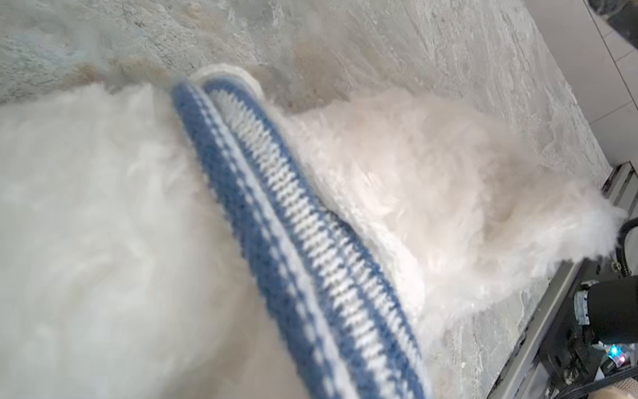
Which is farther away in this picture, the spot at pixel <486, 63> or the spot at pixel <47, 75>?
spot at pixel <486, 63>
Would the spot at pixel <443, 127> be farther from the viewpoint than the spot at pixel <102, 68>?
No
From this vantage point, how far off is the spot at pixel <327, 3> in centimetres? Just the number.
34.5
